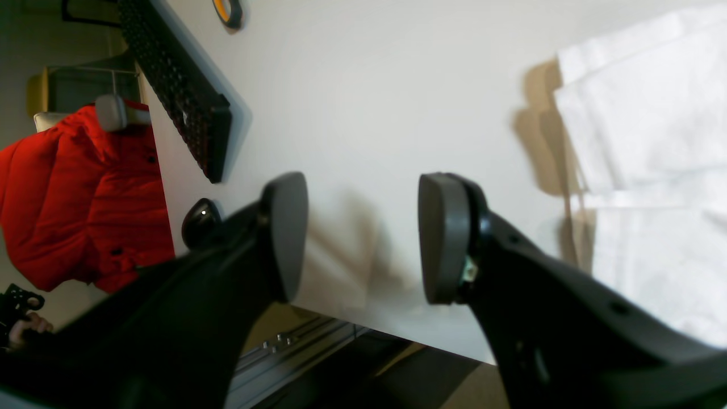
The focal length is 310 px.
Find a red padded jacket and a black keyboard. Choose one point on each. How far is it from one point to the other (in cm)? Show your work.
Red padded jacket: at (86, 193), depth ~ 90.8 cm
Black keyboard: at (176, 85), depth ~ 42.5 cm
Gap across the image ~ 59.1 cm
Depth gap = 90.8 - 42.5 = 48.3 cm
Total distance = sqrt(gap across the image**2 + depth gap**2) = sqrt(59.1**2 + 48.3**2) = 76.3 cm
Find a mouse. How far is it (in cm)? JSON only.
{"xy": [200, 215], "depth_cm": 47.4}
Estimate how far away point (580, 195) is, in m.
0.170
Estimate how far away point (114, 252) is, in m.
0.941
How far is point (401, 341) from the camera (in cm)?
33.0
